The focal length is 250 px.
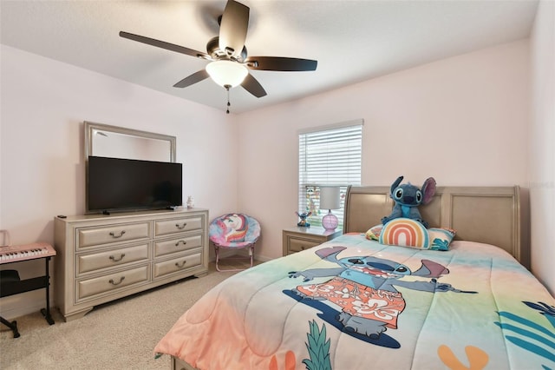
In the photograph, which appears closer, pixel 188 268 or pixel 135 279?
pixel 135 279

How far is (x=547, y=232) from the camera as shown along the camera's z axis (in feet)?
4.83

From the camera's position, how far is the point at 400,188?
2447 millimetres

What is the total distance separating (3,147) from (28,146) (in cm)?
17

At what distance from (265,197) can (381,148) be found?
196 cm

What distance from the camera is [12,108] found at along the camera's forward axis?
7.62ft

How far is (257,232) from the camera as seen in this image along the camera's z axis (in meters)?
3.92

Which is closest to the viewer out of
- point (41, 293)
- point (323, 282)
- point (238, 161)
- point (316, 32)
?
point (323, 282)

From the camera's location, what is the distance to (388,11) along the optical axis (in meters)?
1.79

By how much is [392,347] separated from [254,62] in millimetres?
1899

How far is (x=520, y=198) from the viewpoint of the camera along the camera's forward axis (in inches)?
83.8

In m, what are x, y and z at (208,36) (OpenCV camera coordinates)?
(-0.59, -1.27, 2.12)

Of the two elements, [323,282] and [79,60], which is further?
[79,60]

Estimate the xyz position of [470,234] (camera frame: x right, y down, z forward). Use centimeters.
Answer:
(176, 45, 225)

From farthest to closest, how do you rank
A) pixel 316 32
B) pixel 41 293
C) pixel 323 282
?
1. pixel 41 293
2. pixel 316 32
3. pixel 323 282

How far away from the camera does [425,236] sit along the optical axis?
2.04 meters

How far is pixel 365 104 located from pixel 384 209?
1.31 m

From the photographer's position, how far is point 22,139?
238 centimetres

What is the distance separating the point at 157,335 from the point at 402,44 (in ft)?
10.8

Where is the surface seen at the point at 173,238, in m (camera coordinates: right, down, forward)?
(-1.29, 0.66, 3.05)

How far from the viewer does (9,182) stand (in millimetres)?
2303

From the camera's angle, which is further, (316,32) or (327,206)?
(327,206)

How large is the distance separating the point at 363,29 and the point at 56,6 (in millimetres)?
2292
